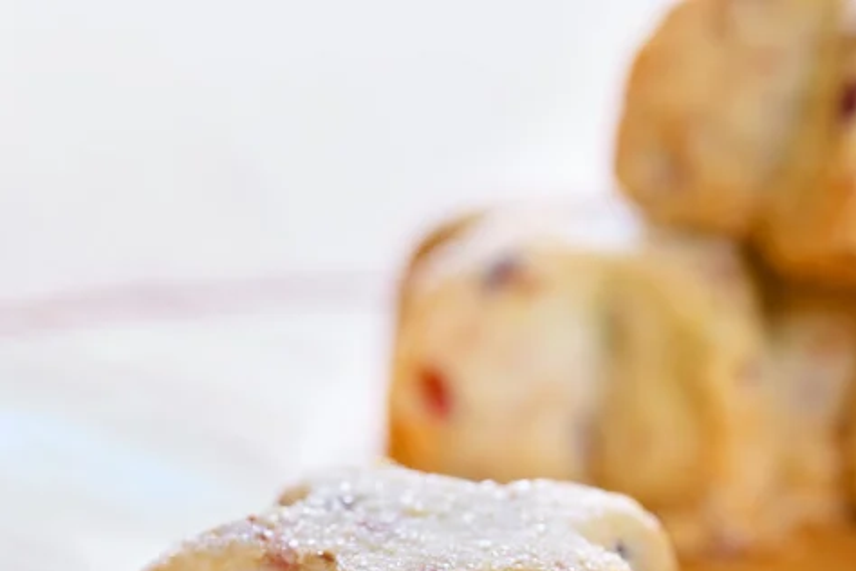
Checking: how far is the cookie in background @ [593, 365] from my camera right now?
24.7 centimetres
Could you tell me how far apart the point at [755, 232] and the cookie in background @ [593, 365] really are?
1.9 centimetres
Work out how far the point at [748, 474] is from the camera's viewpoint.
24.8 centimetres
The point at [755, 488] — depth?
24.9 centimetres
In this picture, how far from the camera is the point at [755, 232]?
24.9 centimetres
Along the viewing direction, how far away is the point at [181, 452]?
26.4 centimetres
